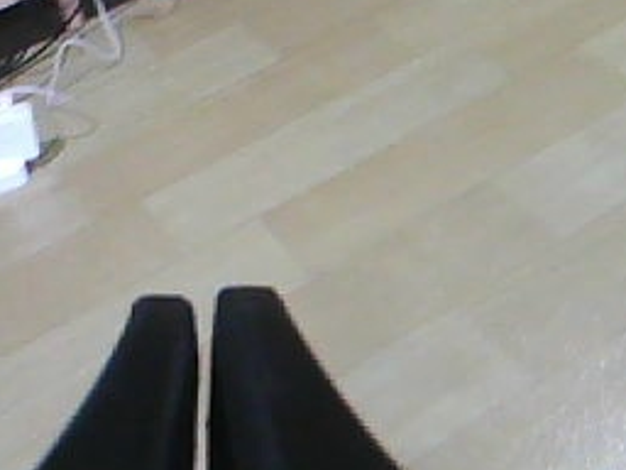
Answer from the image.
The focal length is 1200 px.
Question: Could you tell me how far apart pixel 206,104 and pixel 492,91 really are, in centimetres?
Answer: 38.0 cm

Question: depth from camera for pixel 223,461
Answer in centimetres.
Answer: 10.5 cm

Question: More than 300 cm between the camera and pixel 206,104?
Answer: Nope

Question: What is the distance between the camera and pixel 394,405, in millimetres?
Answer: 1250 mm

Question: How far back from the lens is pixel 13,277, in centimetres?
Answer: 144.6 cm

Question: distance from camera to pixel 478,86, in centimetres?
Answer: 158.8 cm

